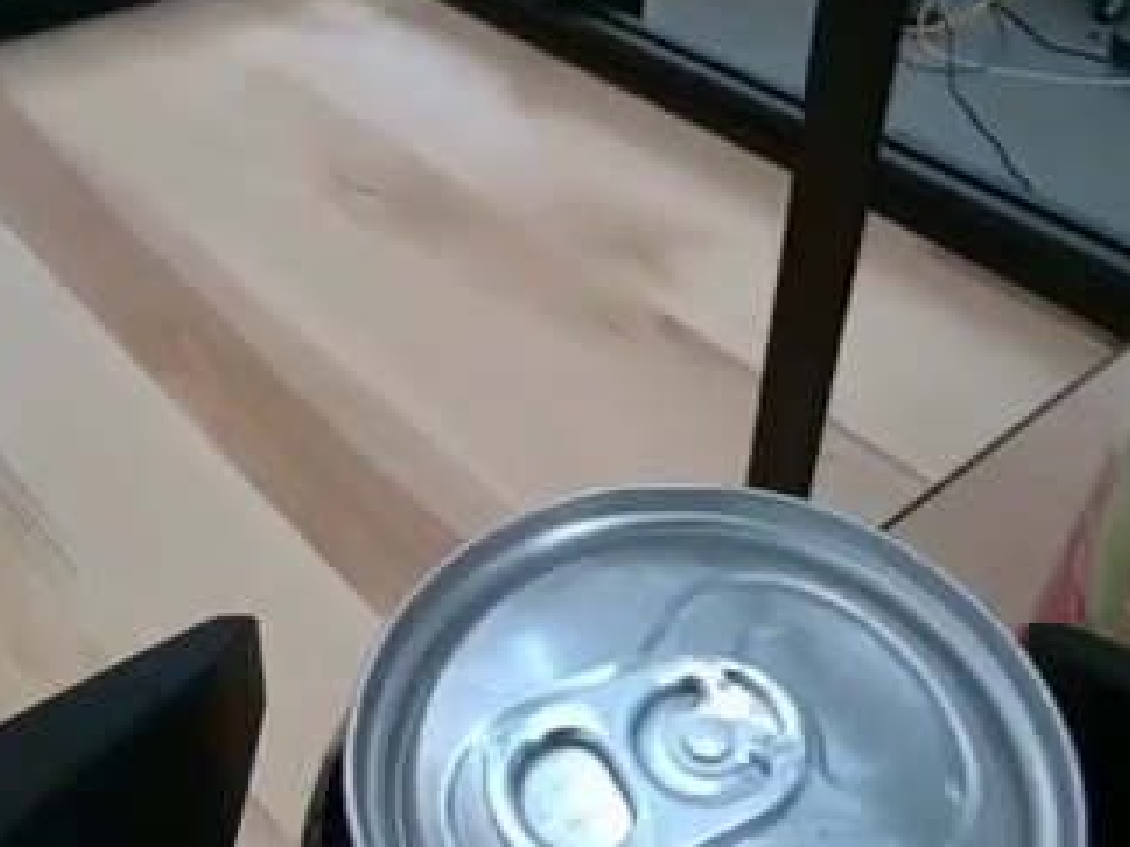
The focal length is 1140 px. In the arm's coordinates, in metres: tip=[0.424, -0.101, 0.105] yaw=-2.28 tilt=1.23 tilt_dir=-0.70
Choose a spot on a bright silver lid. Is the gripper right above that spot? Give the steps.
Bright silver lid: pixel (708, 785)
Going straight down, the gripper lands at: (648, 666)
Error right in the image ~ 0.003 m
Error up in the image ~ -0.021 m
Image right, in the arm's axes = (cos(yaw), sin(yaw)) = (cos(-2.28), sin(-2.28)) = (-0.651, -0.759)
Image up, in the arm's axes = (-sin(yaw), cos(yaw)) = (0.759, -0.651)
Move = error right * image right + error up * image up = 0.003 * (-0.651, -0.759) + (-0.021) * (0.759, -0.651) = (-0.018, 0.011) m
Goal = tip + move = (0.424, -0.101) + (-0.018, 0.011) = (0.406, -0.090) m
Length of the move = sqrt((-0.018)**2 + 0.011**2) = 0.021 m
Lined up (within 0.02 m)? 0.021 >= 0.02, so no
